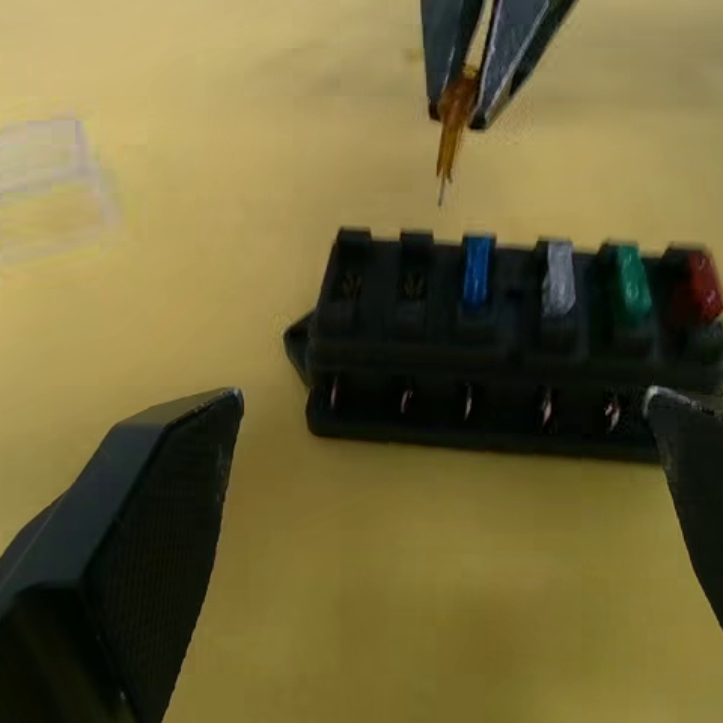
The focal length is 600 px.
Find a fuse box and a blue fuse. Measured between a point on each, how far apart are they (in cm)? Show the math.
Fuse box: pixel (473, 345), depth ~ 12.9 cm
Blue fuse: pixel (476, 247), depth ~ 13.7 cm
Gap across the image ~ 2.3 cm
Depth gap = 13.7 - 12.9 = 0.8 cm
Total distance = sqrt(gap across the image**2 + depth gap**2) = sqrt(2.3**2 + 0.8**2) = 2.4 cm
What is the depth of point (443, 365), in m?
0.130
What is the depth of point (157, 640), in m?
0.069
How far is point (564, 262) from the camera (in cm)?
13.4
